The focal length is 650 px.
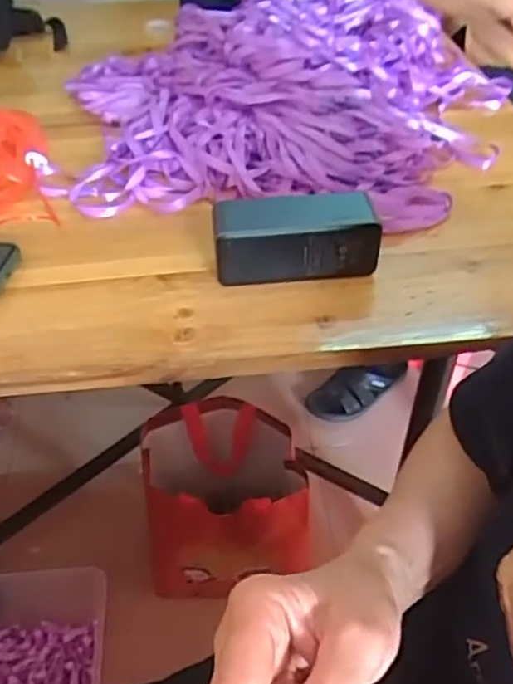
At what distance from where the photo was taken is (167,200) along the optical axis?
2.038ft

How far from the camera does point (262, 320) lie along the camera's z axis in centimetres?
49.6

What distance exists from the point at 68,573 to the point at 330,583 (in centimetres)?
80.6

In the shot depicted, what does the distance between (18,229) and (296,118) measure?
0.291m

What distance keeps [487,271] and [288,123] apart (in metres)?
0.246

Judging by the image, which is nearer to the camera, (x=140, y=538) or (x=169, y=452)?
(x=169, y=452)

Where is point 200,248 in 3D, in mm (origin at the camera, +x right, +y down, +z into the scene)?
(-49, -81, 557)

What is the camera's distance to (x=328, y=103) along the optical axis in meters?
0.664

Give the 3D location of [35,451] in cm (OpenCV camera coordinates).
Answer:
(-45.4, 22.6, 132.2)

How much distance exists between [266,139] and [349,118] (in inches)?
3.41

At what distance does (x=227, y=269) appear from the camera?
0.515 m

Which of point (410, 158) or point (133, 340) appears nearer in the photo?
point (133, 340)

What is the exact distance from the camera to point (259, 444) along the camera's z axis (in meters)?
1.092

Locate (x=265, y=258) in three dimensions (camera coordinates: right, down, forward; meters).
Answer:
(0.007, -0.066, 0.510)

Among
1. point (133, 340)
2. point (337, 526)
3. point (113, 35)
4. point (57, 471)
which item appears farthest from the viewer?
point (57, 471)

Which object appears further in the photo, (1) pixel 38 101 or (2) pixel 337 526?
(2) pixel 337 526

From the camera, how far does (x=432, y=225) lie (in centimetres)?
58.3

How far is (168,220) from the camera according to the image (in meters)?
0.599

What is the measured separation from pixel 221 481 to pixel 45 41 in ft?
2.521

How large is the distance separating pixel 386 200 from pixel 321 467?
574 mm

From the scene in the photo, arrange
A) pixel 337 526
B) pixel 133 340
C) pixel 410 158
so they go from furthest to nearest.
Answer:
pixel 337 526 > pixel 410 158 > pixel 133 340

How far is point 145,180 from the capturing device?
24.64 inches

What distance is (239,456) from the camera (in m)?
1.097
